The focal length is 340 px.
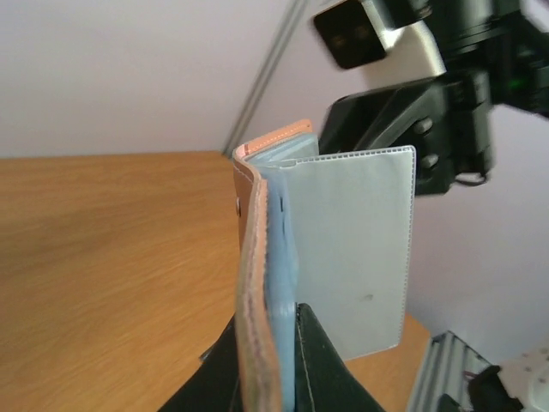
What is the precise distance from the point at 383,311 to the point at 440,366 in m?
0.634

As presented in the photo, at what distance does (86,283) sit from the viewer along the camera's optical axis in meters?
0.428

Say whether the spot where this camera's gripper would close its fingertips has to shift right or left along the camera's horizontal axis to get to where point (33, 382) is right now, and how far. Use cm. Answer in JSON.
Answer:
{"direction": "left", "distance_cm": 22.8}

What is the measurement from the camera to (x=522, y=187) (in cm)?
64.0

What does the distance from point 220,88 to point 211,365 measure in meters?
0.824

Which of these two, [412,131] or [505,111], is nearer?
[412,131]

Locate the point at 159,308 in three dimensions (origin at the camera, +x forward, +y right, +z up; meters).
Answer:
(0.450, -0.150, -0.141)

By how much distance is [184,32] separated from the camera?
0.647 metres

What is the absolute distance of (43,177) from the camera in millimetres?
545

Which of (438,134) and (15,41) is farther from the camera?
(15,41)

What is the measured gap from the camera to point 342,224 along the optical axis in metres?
0.119

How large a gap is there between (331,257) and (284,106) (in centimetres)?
80.7

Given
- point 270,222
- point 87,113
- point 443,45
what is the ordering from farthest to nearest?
point 87,113, point 443,45, point 270,222

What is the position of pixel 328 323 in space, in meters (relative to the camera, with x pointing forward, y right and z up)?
(0.129, 0.022, -0.046)

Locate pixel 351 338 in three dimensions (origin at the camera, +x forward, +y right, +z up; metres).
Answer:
(0.135, 0.032, -0.054)

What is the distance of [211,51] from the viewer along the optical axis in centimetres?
72.4

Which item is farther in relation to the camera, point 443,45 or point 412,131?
point 443,45

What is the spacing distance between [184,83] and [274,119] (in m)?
0.268

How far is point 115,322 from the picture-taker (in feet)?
1.328

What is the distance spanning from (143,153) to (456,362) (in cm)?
79.8

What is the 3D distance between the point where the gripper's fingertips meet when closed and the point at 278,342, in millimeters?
27

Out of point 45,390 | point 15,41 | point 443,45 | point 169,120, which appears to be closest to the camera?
point 443,45

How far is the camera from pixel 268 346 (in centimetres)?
6.4

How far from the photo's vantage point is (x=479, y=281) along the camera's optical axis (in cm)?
70.5

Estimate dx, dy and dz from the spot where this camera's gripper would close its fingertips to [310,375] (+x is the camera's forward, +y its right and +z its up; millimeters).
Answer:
(-36, 6, 3)

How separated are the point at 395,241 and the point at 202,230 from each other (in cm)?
53.7

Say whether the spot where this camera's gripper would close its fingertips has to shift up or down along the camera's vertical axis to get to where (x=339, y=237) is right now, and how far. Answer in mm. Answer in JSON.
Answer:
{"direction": "up", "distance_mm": 22}
